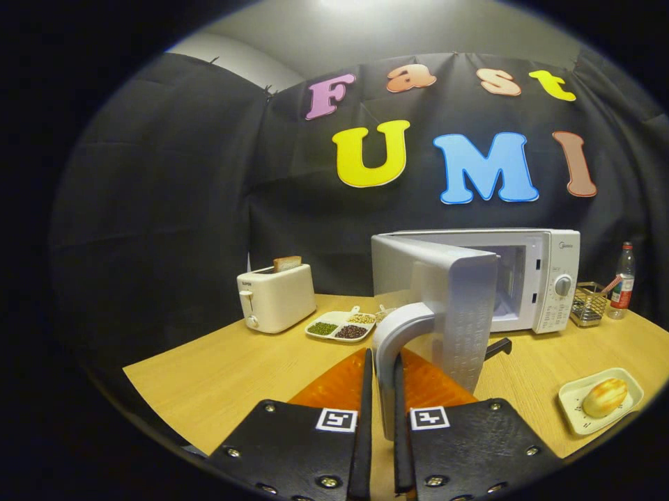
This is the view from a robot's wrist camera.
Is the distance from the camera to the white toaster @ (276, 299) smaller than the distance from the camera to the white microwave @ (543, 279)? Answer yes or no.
no
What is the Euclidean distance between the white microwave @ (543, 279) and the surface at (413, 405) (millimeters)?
about 399 millimeters
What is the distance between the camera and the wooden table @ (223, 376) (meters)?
about 0.334 meters
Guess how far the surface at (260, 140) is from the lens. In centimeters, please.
about 102.9 centimeters
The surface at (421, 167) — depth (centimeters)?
about 68.6 centimeters
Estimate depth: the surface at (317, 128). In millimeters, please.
about 886 millimeters
